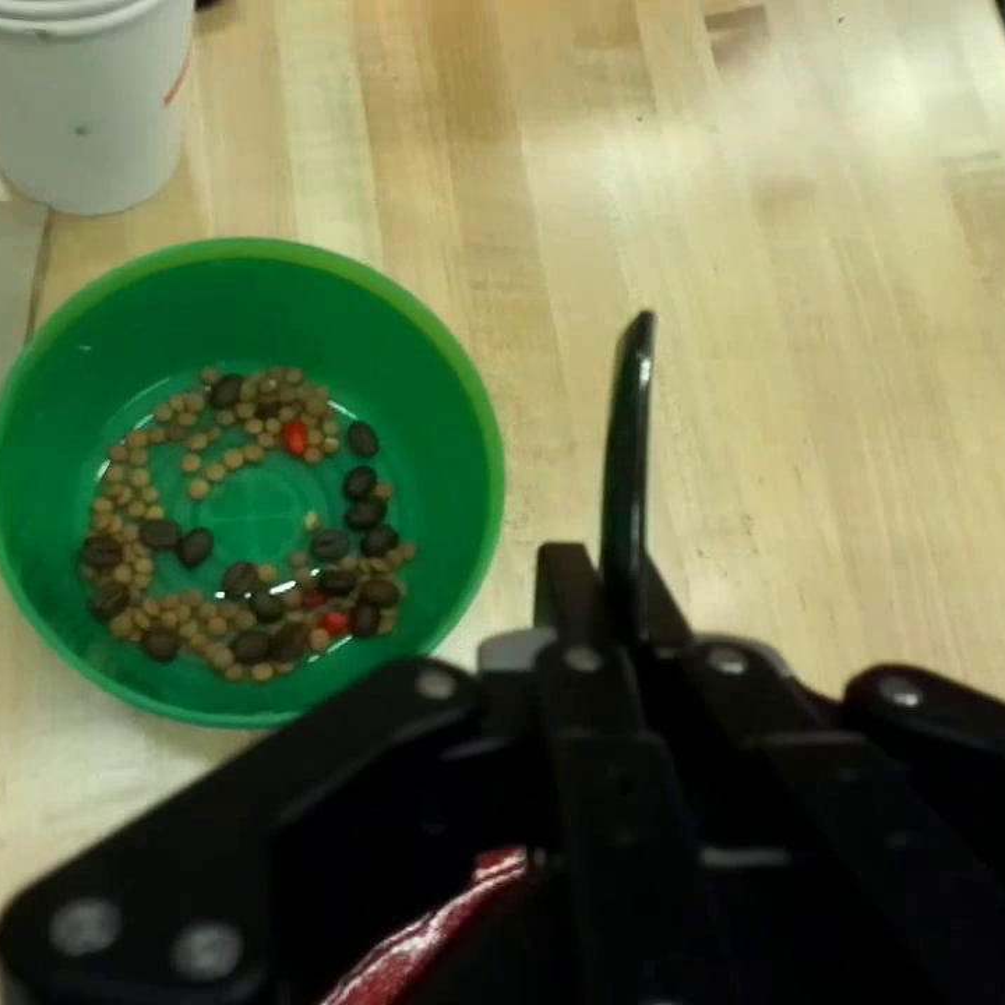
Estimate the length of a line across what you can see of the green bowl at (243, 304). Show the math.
True size ≈ 12.1 cm
Opposite edges: (10, 589), (470, 363)
Size in the image = √((470 - 10)² + (589 - 363)²) = 513 px
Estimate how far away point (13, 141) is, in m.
0.284
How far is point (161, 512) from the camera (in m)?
0.275
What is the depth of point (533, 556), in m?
0.304
